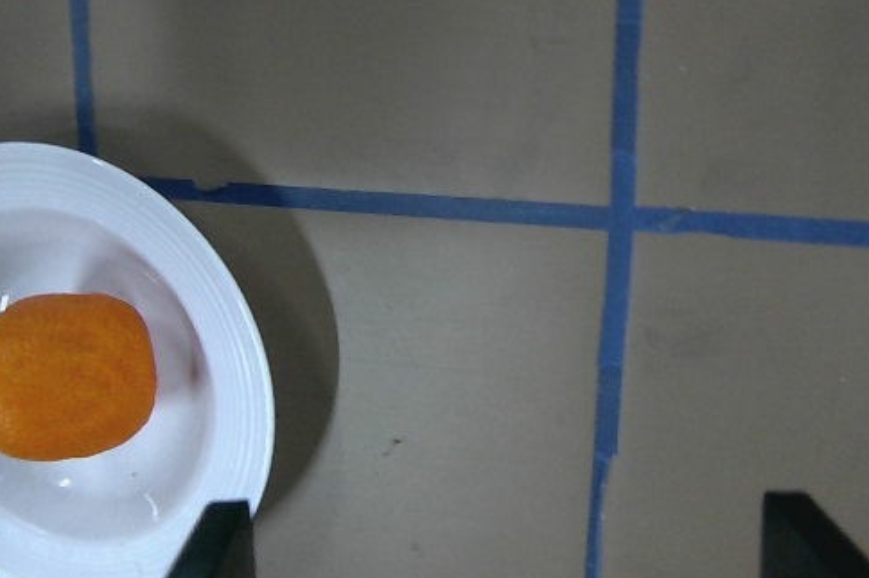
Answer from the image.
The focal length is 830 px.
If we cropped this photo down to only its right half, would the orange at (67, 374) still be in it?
No
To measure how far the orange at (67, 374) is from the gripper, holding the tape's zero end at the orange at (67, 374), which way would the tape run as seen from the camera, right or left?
Right
